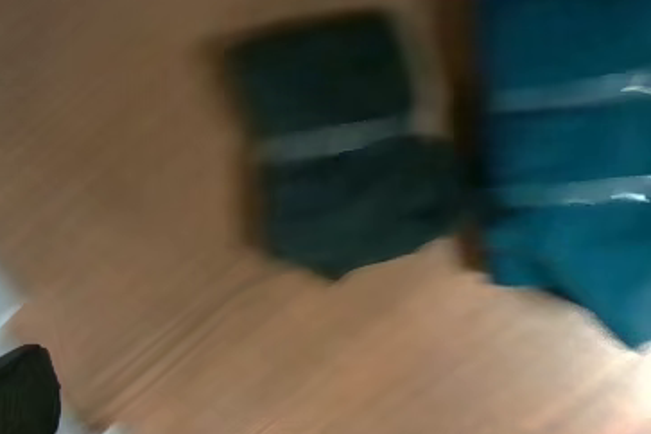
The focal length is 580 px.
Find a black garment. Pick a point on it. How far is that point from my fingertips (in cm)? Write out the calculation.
Where the fingertips would meet: pixel (332, 378), depth: about 9.5 cm
Black garment: pixel (364, 192), depth: about 35.3 cm
Forward = object depth - fingertip depth = 35.3 - 9.5 = 25.8 cm
Right of the fingertips: about 1.9 cm
Down from the fingertips: about -1.8 cm
Straight-line distance = sqrt(forward^2 + right^2 + down^2) = sqrt(25.8^2 + 1.9^2 + (-1.8)^2) = 25.9 cm
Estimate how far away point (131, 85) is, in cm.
39.4
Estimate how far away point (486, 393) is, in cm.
39.2
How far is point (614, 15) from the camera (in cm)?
32.1
